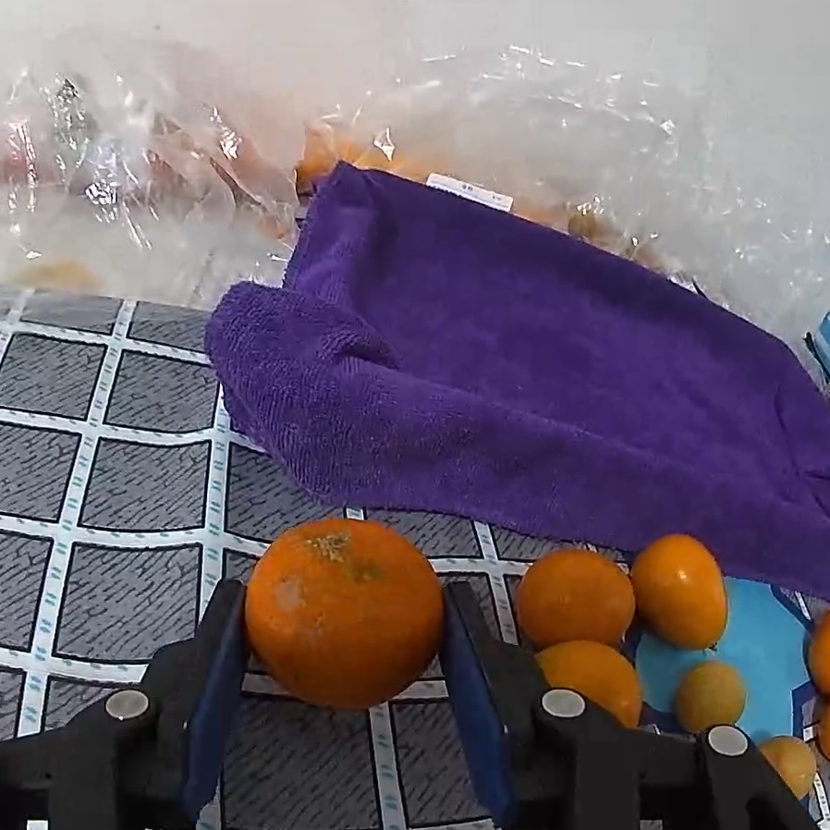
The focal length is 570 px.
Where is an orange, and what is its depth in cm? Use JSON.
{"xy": [344, 612], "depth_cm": 10.0}
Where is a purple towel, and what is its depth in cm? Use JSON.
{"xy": [446, 354], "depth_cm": 23.3}
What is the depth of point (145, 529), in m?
0.148
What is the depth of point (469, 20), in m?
0.332
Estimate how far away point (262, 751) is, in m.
0.113
